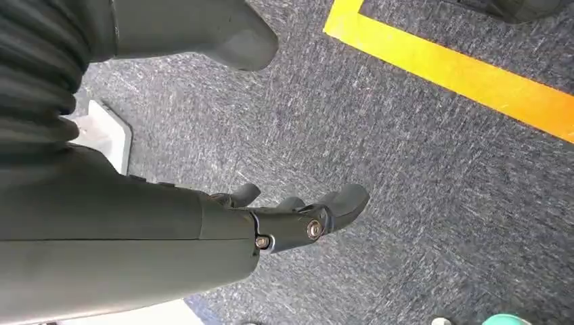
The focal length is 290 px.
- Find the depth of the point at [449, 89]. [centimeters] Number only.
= 50.1
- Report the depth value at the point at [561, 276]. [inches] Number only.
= 18.5
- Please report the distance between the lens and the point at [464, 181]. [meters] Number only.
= 0.519
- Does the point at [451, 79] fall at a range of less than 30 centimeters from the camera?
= nope
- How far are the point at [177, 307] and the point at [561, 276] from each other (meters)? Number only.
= 1.160
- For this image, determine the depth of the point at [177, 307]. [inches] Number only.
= 44.7
